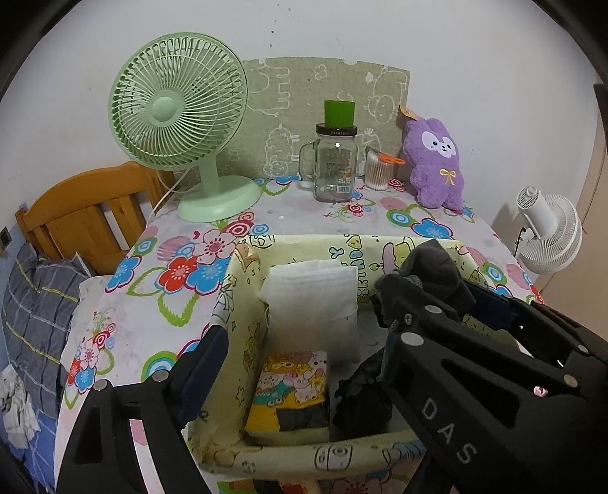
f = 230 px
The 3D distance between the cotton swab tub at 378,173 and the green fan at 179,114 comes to 38.6 cm.
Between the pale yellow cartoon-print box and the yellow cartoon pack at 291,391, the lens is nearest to the yellow cartoon pack.
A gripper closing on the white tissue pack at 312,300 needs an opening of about 6.6 cm.
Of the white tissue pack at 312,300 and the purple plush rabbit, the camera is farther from the purple plush rabbit.
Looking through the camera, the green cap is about 32.1 cm away.
